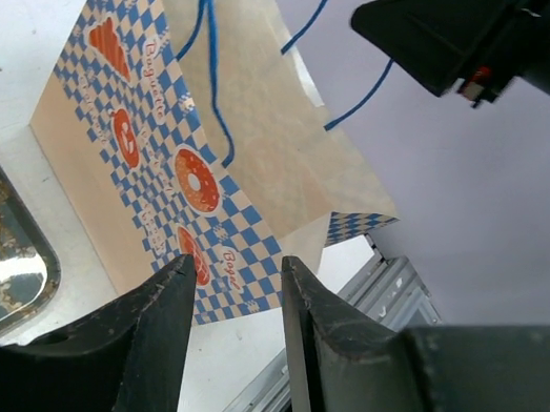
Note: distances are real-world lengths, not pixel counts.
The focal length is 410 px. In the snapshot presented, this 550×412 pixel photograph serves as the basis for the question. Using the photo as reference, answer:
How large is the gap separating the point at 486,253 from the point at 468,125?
0.210m

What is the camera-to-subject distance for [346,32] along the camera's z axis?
653 mm

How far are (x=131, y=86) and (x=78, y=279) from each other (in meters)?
0.245

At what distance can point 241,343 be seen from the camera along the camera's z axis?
530 mm

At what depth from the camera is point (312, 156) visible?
0.350 m

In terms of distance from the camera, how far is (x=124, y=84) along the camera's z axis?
12.02 inches

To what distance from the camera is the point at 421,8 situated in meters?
0.236

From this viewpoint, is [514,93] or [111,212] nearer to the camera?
[111,212]

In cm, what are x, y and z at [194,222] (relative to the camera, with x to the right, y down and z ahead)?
(-6.1, 1.2, 30.9)

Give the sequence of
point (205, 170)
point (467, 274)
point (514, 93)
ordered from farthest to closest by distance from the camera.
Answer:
point (467, 274), point (514, 93), point (205, 170)

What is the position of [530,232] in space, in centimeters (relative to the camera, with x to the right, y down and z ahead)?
(37.0, 3.9, 61.4)

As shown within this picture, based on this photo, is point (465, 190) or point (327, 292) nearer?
point (327, 292)

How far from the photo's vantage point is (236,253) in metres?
0.288

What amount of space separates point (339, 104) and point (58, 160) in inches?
17.98

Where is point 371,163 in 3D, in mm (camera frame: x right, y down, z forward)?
(166, -73, 726)

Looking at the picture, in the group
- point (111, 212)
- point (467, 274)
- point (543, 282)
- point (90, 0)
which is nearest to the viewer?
point (90, 0)

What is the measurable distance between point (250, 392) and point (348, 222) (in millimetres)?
309

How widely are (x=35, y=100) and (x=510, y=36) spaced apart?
0.479 m

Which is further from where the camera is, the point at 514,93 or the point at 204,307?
the point at 514,93

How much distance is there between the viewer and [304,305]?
9.6 cm

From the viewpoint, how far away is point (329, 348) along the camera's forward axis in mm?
67

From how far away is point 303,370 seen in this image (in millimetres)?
80

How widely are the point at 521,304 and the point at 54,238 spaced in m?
0.687
